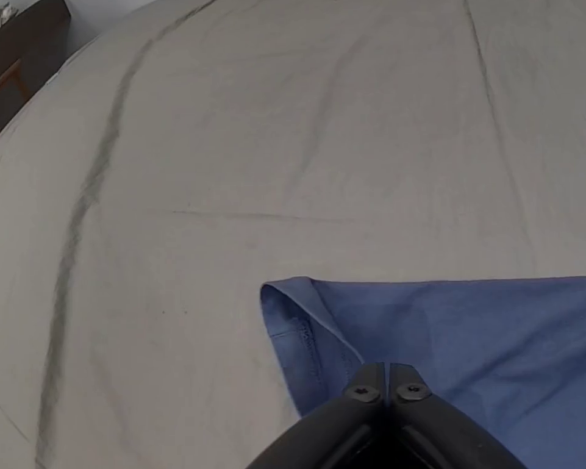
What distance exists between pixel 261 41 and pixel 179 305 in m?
0.382

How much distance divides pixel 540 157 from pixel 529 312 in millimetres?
129

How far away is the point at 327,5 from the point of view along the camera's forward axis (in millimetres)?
480

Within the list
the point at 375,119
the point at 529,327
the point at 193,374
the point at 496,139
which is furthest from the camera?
the point at 375,119

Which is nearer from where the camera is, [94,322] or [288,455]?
[288,455]

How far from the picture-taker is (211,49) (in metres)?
0.474

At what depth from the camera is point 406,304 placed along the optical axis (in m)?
0.169

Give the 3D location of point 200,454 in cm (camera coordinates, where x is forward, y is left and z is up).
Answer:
(16.0, 5.5, -11.4)

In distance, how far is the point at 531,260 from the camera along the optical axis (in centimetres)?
16.1

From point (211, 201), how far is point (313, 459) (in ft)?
0.736

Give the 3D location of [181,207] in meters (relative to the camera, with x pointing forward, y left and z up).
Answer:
(0.272, 0.090, 0.020)

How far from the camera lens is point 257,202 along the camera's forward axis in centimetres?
24.9

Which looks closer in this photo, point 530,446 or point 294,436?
point 294,436

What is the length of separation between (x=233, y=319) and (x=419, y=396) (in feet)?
0.455

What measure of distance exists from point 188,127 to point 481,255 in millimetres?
301

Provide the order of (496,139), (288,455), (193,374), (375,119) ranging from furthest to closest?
(375,119) > (496,139) > (193,374) > (288,455)

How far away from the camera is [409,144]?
0.792ft

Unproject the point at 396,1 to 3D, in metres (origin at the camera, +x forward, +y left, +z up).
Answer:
(0.439, -0.140, 0.362)

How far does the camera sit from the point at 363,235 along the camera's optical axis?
0.207 m

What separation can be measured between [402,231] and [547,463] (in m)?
0.149

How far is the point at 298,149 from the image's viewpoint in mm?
273

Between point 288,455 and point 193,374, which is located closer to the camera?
point 288,455

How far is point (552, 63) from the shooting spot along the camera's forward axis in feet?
0.858
